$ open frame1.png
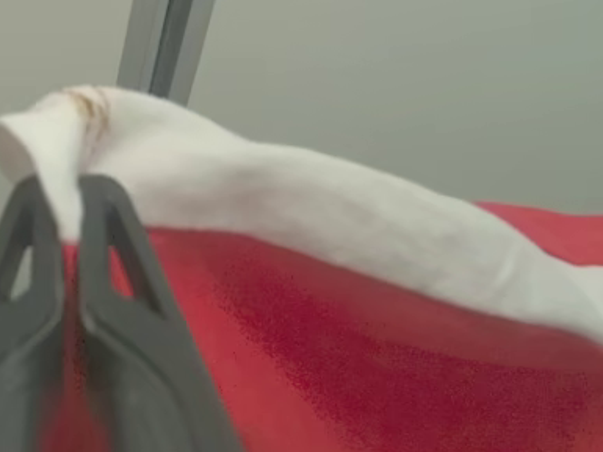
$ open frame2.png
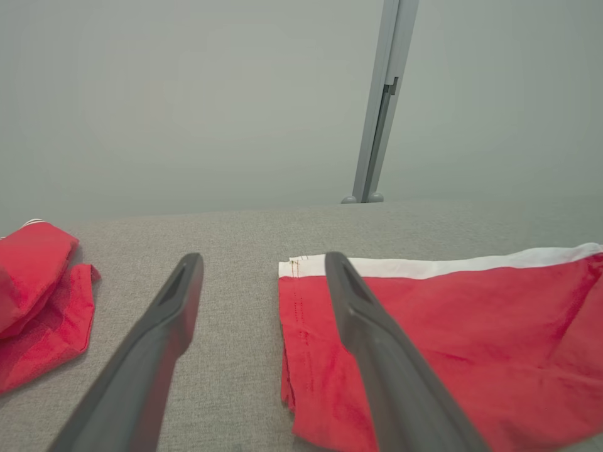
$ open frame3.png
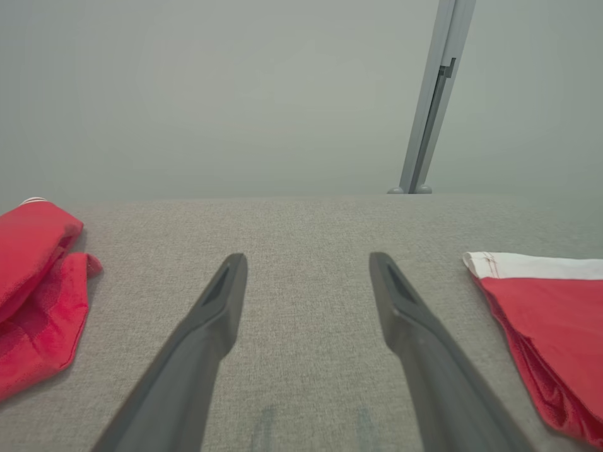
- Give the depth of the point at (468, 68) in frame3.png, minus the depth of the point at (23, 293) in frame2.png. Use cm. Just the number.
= 40.2
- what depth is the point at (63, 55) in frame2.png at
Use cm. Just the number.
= 49.9
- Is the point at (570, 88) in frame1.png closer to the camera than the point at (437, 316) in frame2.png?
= no
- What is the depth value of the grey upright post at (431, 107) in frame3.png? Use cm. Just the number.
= 62.7
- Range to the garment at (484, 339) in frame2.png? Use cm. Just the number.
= 22.1
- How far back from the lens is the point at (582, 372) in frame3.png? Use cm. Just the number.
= 14.9
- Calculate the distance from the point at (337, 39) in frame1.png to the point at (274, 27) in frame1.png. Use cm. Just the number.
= 6.1
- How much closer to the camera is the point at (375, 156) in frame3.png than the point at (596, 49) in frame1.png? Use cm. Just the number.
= 15.5
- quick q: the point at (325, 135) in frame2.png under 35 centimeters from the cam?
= no
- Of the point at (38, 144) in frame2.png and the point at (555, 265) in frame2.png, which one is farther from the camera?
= point at (38, 144) in frame2.png
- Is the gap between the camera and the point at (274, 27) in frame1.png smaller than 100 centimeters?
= yes
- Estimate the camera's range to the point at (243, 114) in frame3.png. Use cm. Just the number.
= 58.7
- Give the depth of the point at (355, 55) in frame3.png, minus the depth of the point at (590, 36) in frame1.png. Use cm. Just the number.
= -23.8
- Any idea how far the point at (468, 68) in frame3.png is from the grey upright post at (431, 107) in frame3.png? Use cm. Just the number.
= 9.5
